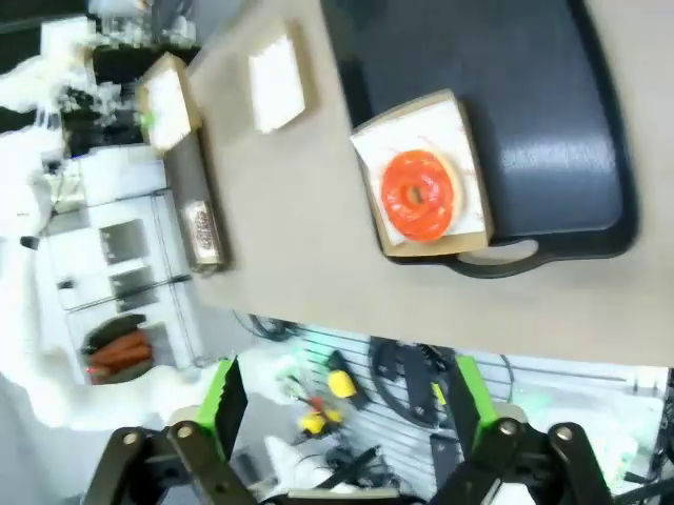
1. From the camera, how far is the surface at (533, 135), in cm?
The camera is 29.6 cm from the surface at (533, 135).
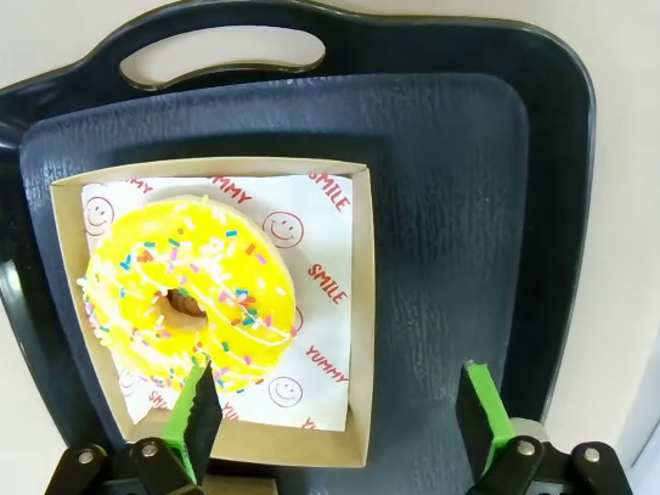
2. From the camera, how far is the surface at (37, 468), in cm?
The camera is 30.6 cm from the surface at (37, 468).
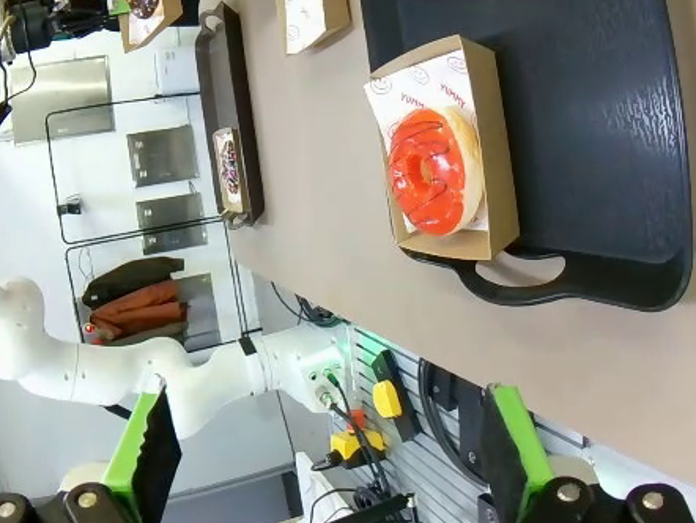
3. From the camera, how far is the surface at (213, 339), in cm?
The camera is 448.3 cm from the surface at (213, 339).
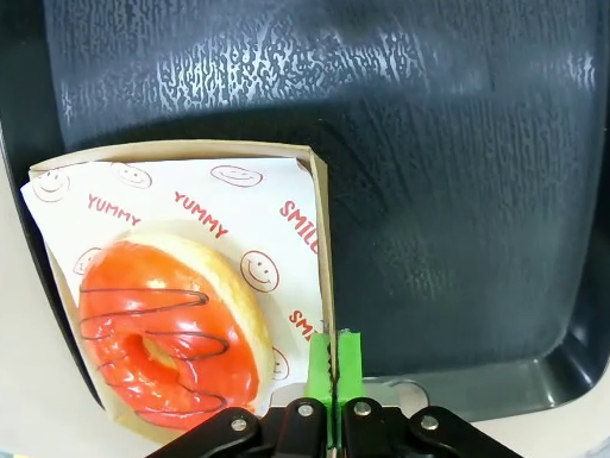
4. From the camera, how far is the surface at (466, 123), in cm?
The camera is 16.8 cm from the surface at (466, 123).
